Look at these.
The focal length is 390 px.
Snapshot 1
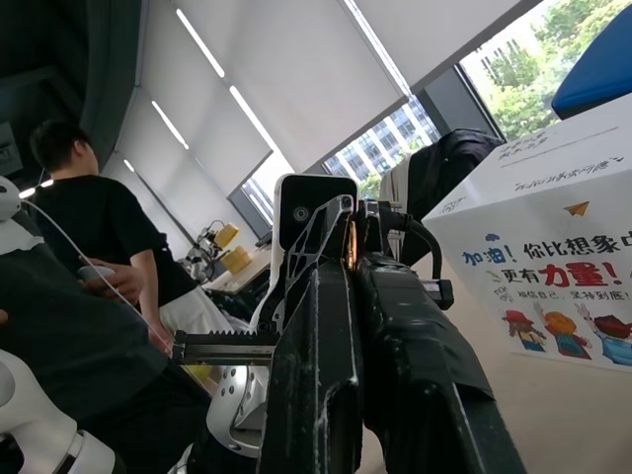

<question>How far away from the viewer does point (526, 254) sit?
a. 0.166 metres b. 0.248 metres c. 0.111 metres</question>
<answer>b. 0.248 metres</answer>
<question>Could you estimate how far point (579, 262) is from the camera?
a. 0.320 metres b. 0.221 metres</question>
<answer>b. 0.221 metres</answer>
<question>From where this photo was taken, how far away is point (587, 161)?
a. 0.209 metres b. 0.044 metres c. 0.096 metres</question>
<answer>a. 0.209 metres</answer>
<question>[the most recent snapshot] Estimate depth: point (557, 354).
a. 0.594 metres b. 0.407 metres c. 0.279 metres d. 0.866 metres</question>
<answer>c. 0.279 metres</answer>
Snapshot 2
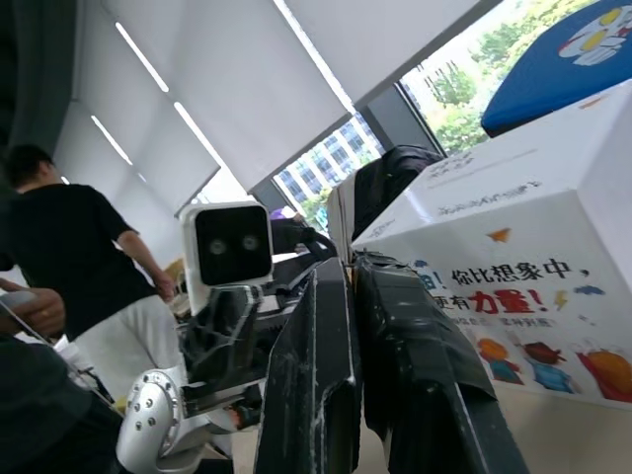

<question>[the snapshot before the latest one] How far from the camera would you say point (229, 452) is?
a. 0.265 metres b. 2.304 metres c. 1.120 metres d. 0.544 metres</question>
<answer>a. 0.265 metres</answer>
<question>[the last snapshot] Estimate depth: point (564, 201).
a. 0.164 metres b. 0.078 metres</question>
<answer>a. 0.164 metres</answer>
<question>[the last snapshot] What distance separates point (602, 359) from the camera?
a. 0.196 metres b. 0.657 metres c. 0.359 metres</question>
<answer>a. 0.196 metres</answer>
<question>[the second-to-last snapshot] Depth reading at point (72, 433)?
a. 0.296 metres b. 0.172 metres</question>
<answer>a. 0.296 metres</answer>
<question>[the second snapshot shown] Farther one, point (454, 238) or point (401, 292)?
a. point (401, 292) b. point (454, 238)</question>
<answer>b. point (454, 238)</answer>
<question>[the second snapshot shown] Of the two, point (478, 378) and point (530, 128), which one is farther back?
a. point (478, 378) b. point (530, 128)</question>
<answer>b. point (530, 128)</answer>
